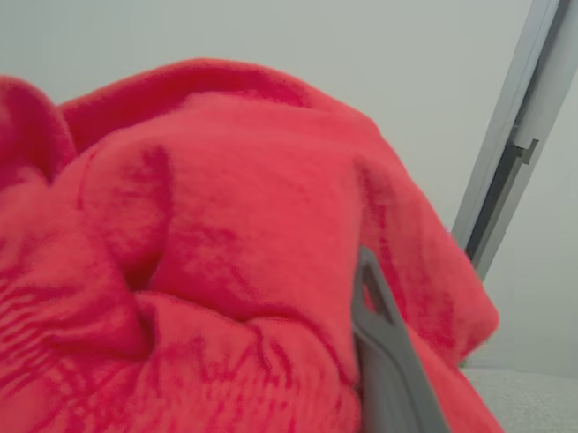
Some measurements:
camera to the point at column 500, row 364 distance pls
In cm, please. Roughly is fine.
69 cm
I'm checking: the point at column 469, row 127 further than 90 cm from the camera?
nope
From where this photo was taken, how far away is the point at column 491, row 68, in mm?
500 mm
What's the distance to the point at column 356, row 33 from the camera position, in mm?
512 mm
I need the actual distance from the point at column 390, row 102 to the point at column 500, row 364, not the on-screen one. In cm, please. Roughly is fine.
48 cm
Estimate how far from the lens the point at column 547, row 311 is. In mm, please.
627 mm
